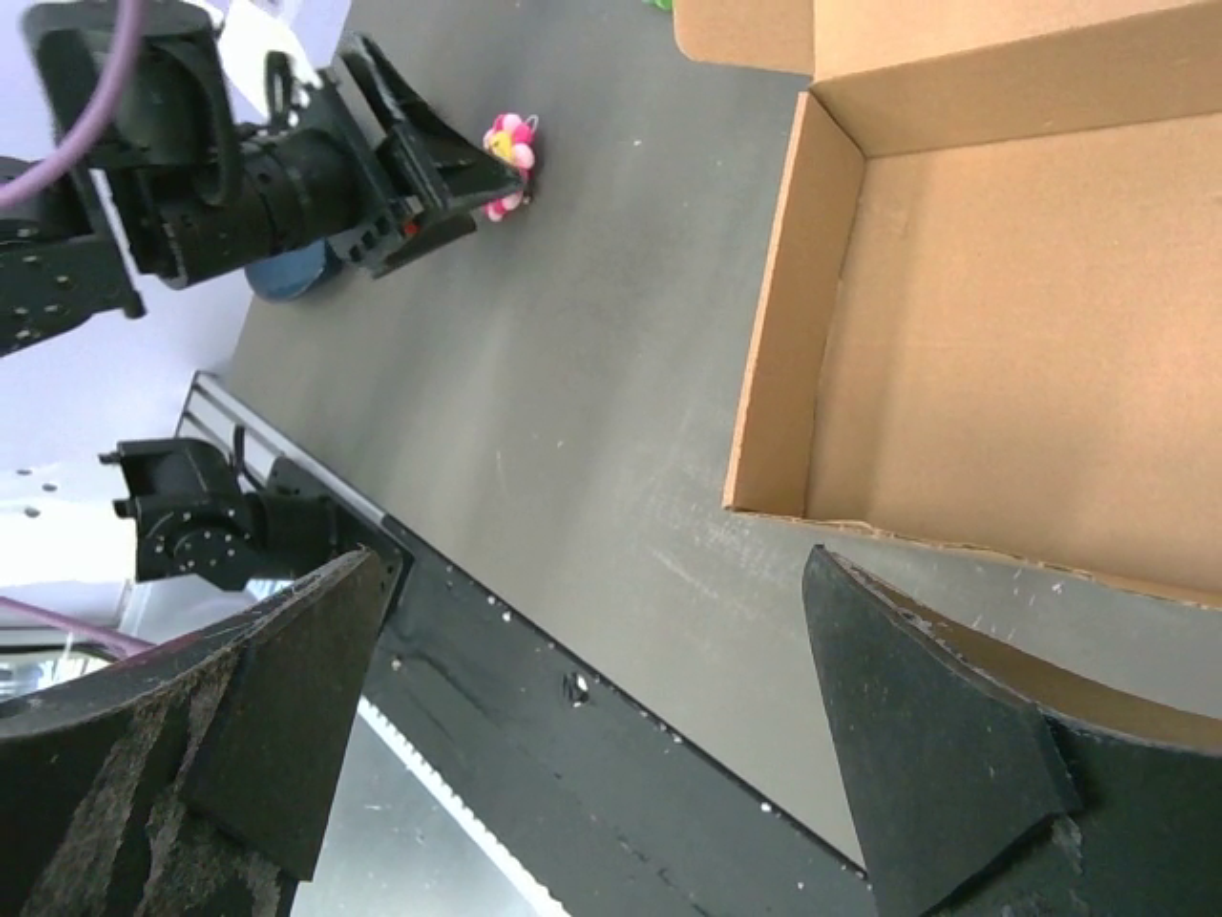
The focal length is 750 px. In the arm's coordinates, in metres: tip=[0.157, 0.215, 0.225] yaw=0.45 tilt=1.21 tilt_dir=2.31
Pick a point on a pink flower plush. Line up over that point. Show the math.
Pink flower plush: pixel (510, 138)
Where the gripper would land: (903, 609)
Gap right in the picture: about -0.216 m
Gap up in the picture: about 0.307 m
Picture right, in the arm's axes = (cos(yaw), sin(yaw)) = (cos(0.45), sin(0.45)) = (0.900, 0.435)
Picture up, in the arm's axes = (-sin(yaw), cos(yaw)) = (-0.435, 0.900)
Move = gap right * picture right + gap up * picture up = -0.216 * (0.900, 0.435) + 0.307 * (-0.435, 0.900) = (-0.328, 0.182) m
Target = tip + move = (0.157, 0.215) + (-0.328, 0.182) = (-0.171, 0.397) m
Length of the move = sqrt((-0.328)^2 + 0.182^2) = 0.375 m
Already lined up (within 0.02 m)? 0.375 >= 0.02, so no
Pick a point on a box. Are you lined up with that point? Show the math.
Box: pixel (986, 358)
Where the gripper would land: (903, 609)
Gap right in the picture: about 0.043 m
Gap up in the picture: about 0.101 m
Picture right, in the arm's axes = (cos(yaw), sin(yaw)) = (cos(0.45), sin(0.45)) = (0.900, 0.435)
Picture up, in the arm's axes = (-sin(yaw), cos(yaw)) = (-0.435, 0.900)
Move = gap right * picture right + gap up * picture up = 0.043 * (0.900, 0.435) + 0.101 * (-0.435, 0.900) = (-0.005, 0.110) m
Target = tip + move = (0.157, 0.215) + (-0.005, 0.110) = (0.152, 0.325) m
Length of the move = sqrt((-0.005)^2 + 0.110^2) = 0.110 m
Lined up (within 0.02 m)? 0.110 >= 0.02, so no
